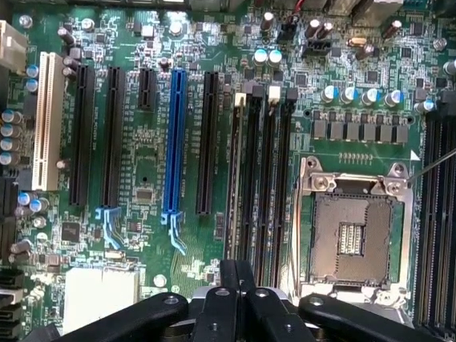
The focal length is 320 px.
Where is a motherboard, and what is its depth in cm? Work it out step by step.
Location: (179, 141)
Endpoints: (4, 168), (425, 150)
Size in pixels = √((425 - 4)² + (168 - 150)²) = 421 px
Physical size ≈ 27.5 cm
Distance = focal length × physical size / size in pixels = 320 × 27.5 / 421 = 20.9 cm
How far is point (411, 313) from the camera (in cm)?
20.1
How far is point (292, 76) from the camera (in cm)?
20.4
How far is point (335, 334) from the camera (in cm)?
9.8
